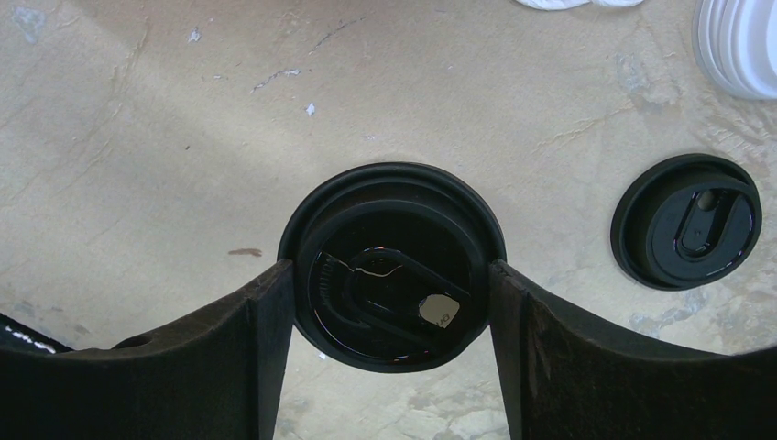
From the tips of the fingers, how far is it to the lid near column 392, row 242? [cm]
=> 1.4 centimeters.
